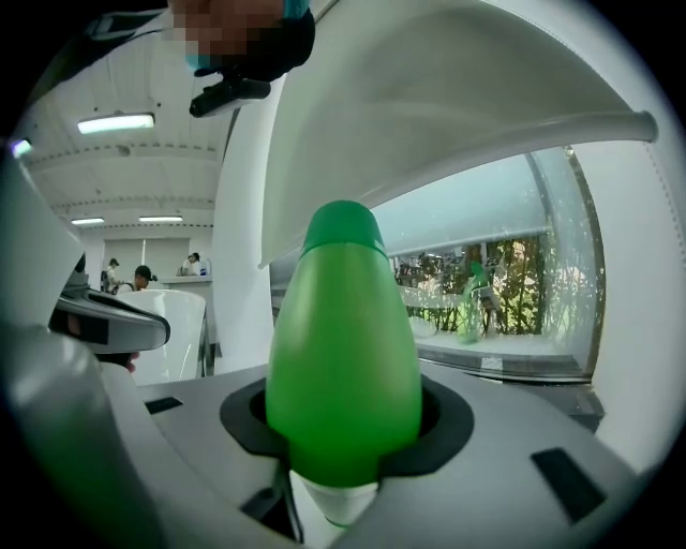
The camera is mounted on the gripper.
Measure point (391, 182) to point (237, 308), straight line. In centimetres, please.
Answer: 60.7 cm.
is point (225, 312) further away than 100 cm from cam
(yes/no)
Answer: No.
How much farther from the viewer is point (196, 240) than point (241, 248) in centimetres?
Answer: 425.6 cm.
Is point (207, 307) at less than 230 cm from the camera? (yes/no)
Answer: Yes.
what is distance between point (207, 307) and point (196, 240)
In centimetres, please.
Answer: 578.5 cm.
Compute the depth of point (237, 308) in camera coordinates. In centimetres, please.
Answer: 51.3 cm.
